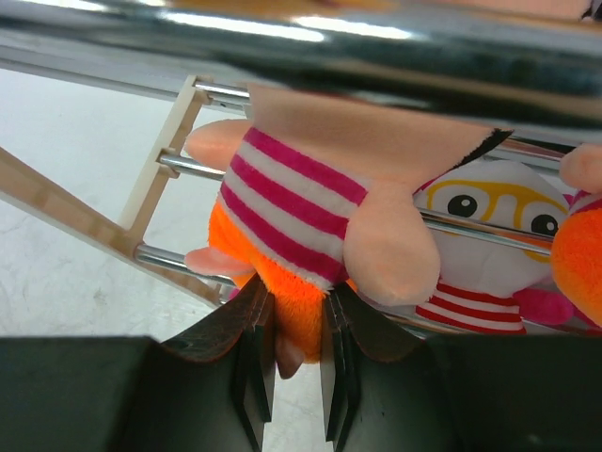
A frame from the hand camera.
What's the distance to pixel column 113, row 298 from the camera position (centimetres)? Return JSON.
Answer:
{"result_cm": 39.4}
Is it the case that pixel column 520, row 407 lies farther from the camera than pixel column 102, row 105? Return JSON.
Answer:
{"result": false}
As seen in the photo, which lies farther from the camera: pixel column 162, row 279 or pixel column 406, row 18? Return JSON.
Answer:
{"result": "pixel column 162, row 279"}
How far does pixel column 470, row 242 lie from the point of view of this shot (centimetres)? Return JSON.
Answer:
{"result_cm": 27.3}
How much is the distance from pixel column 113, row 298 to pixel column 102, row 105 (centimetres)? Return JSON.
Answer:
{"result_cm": 26.3}
